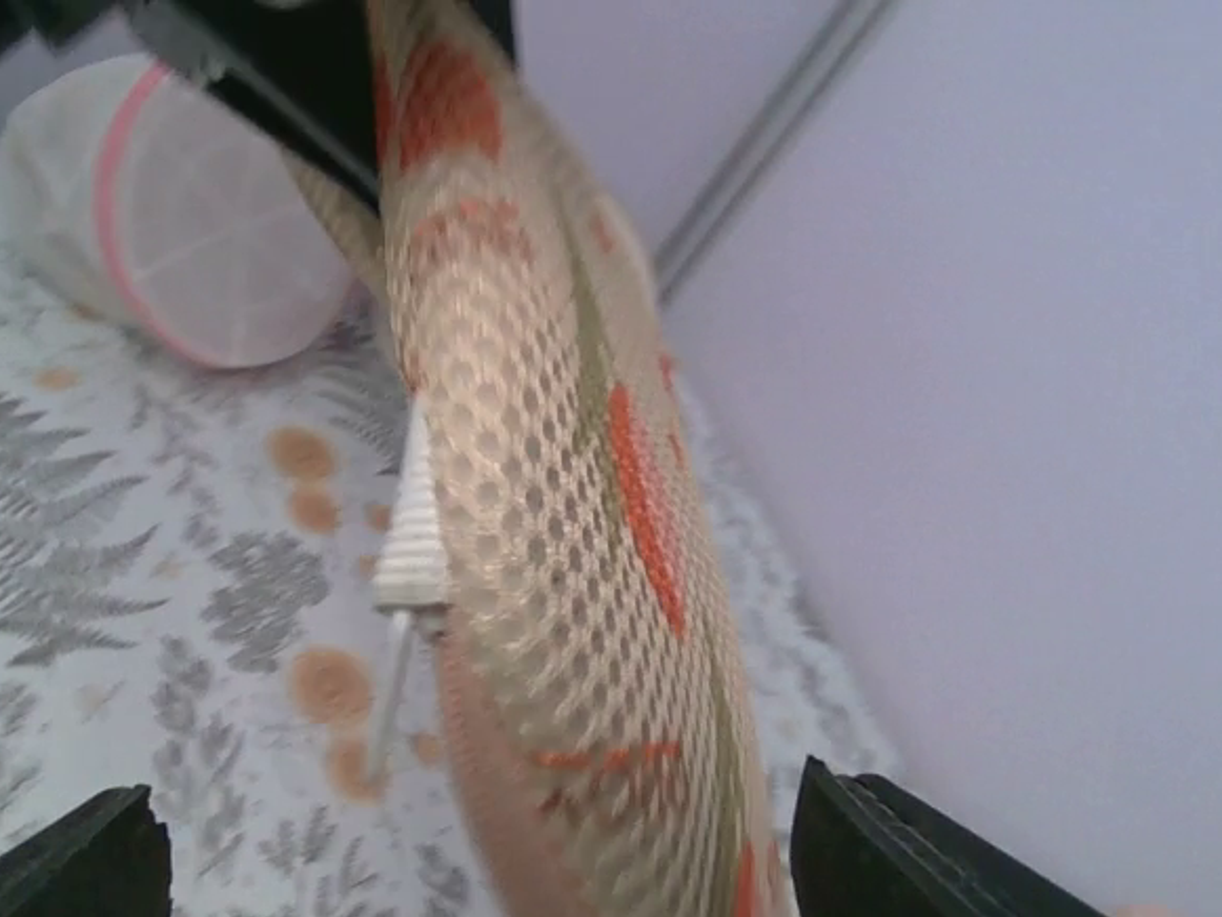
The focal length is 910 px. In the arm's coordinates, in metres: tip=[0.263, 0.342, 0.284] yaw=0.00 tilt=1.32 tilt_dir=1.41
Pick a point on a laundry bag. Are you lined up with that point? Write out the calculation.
Laundry bag: at (533, 526)
Spot straight below the gripper: (499, 834)
Gap right in the image ~ -0.013 m (measured parallel to the ground, though from here the point appears right of the landing spot)
Gap up in the image ~ 0.012 m
Image right, in the arm's axes = (cos(yaw), sin(yaw)) = (cos(0.00), sin(0.00)) = (1.000, 0.000)
Image up, in the arm's axes = (-sin(yaw), cos(yaw)) = (0.000, 1.000)
Move = gap right * image right + gap up * image up = -0.013 * (1.000, 0.000) + 0.012 * (0.000, 1.000) = (-0.013, 0.012) m
Goal = tip + move = (0.263, 0.342) + (-0.013, 0.012) = (0.250, 0.354) m
Distance to move = sqrt((-0.013)**2 + 0.012**2) = 0.018 m
Lined up (within 0.02 m)? 0.018 < 0.02, so yes
